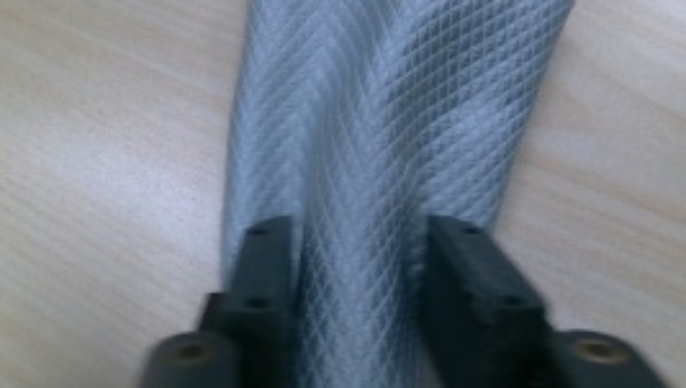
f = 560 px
front-most of the spot at (641, 237), the spot at (378, 47): the spot at (378, 47)
measured depth of the spot at (132, 337): 10.7 cm
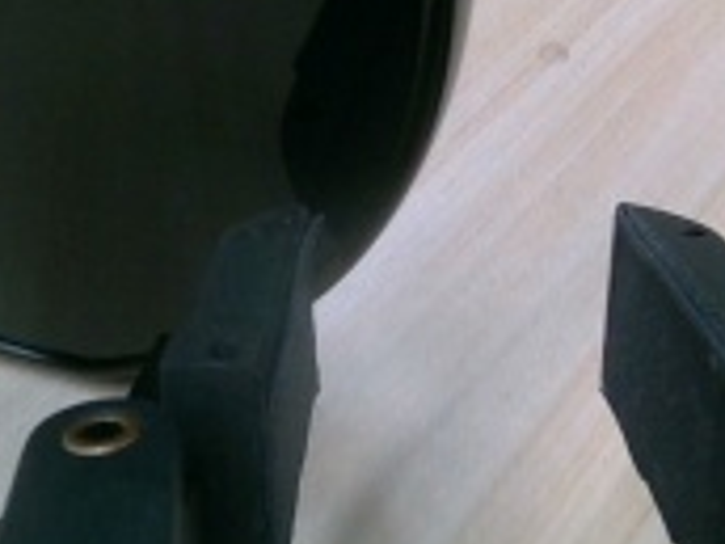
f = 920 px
front-most of the spot at (31, 280), the spot at (440, 162): the spot at (31, 280)
measured depth of the spot at (588, 65): 18.7 cm
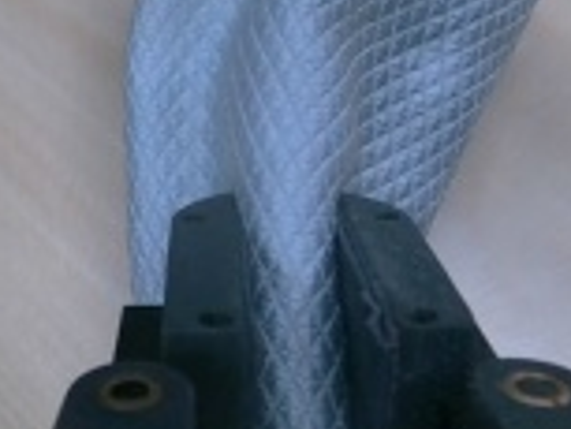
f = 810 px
front-most of the spot at (218, 401), the spot at (501, 277): the spot at (218, 401)
measured depth of the spot at (143, 389): 6.8 cm
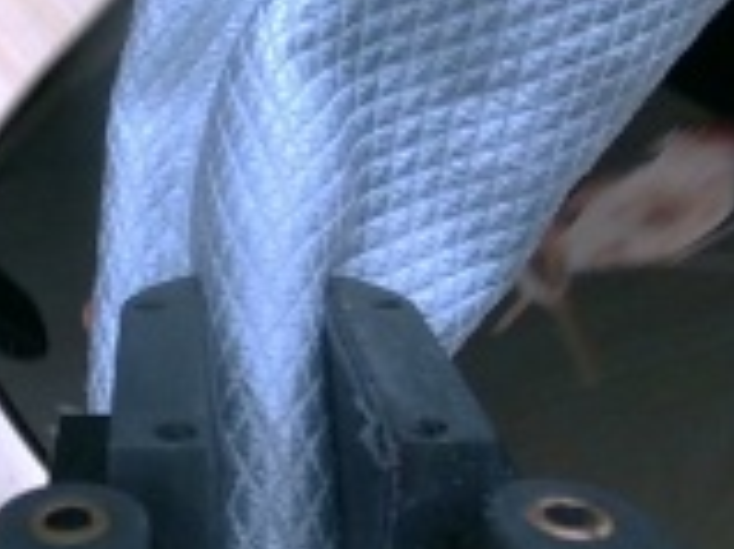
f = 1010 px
front-most of the spot at (417, 53), the spot at (680, 237): the spot at (417, 53)
measured depth of the spot at (325, 408): 8.7 cm
